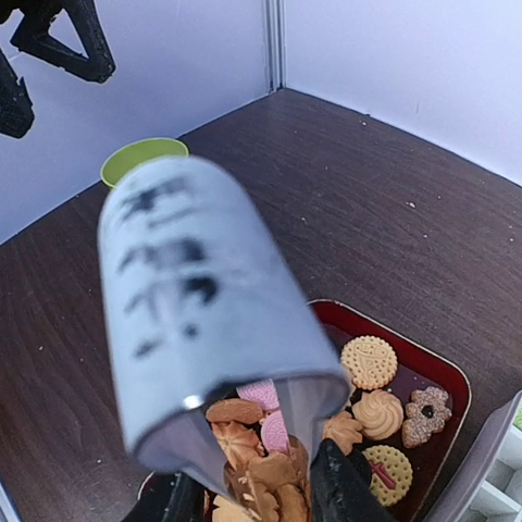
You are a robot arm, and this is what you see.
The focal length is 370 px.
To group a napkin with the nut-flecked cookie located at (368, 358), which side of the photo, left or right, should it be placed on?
Right.

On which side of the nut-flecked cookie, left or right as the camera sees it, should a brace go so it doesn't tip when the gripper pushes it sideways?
Right.

